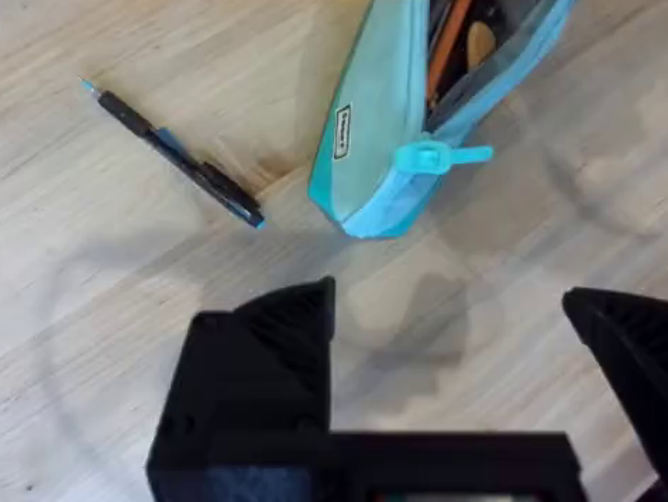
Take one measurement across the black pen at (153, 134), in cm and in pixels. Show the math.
Actual size ≈ 14.6 cm
Opposite edges: (85, 80), (264, 222)
Size in the image = sqrt((264 - 85)^2 + (222 - 80)^2) = 228 px
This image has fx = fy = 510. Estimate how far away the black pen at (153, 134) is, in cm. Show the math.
Depth = focal length * actual size / size in the image = 510 * 14.6 / 228 = 32.7 cm
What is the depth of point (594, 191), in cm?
41.0
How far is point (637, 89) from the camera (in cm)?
42.5
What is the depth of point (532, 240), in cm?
39.5
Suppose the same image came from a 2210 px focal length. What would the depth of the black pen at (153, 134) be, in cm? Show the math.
Depth = focal length * actual size / size in the image = 2210 * 14.6 / 228 = 141.5 cm
